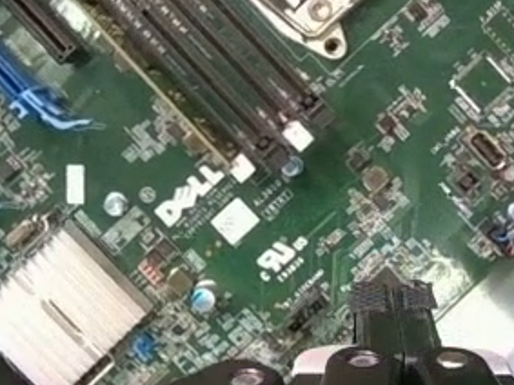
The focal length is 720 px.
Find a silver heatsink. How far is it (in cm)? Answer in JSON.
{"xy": [68, 306], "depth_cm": 23.8}
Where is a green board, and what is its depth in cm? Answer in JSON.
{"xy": [471, 42], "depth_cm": 25.3}
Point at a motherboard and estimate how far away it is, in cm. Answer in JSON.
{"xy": [177, 13], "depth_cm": 24.4}
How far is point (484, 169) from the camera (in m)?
0.25
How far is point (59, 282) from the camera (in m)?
0.24
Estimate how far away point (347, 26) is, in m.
0.25
